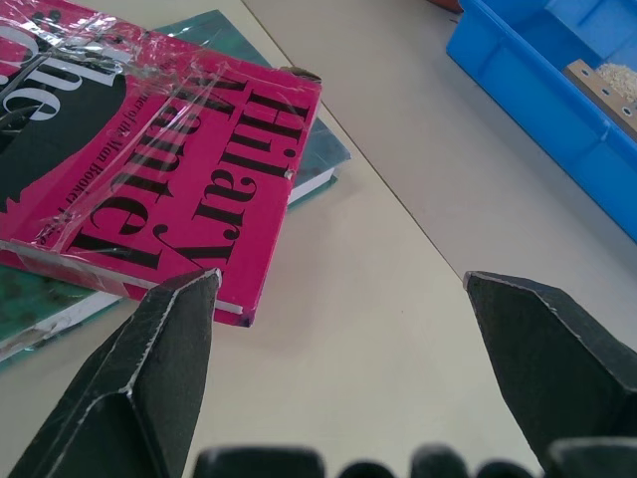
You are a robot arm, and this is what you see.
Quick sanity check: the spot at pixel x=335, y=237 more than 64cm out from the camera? No
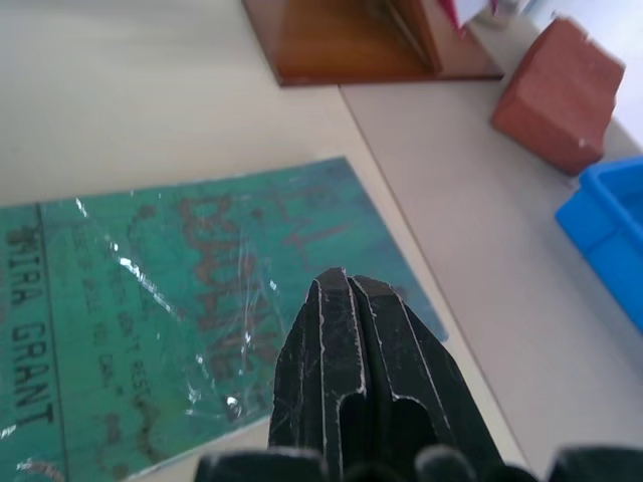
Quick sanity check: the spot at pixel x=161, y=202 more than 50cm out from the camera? No
